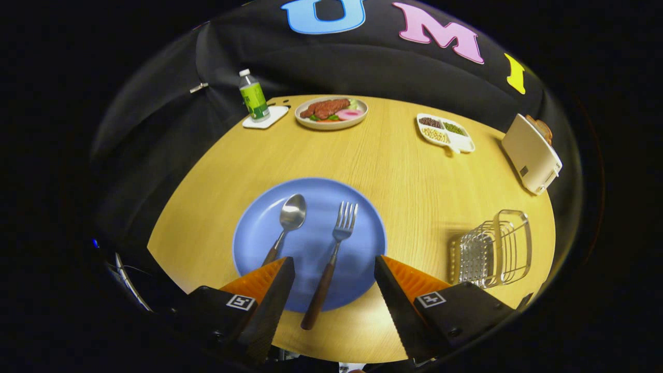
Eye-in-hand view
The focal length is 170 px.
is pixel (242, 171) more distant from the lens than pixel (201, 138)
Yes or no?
No.
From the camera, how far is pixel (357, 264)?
18.6 centimeters.
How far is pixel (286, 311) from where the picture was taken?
15.1 centimeters.
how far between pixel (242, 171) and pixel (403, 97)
59.0 centimeters.
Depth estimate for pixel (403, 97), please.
48.8 centimeters.
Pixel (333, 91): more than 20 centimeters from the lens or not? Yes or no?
Yes.
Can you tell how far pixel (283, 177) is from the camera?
29.2 centimeters.
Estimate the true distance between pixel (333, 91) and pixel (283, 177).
49.8 centimeters.
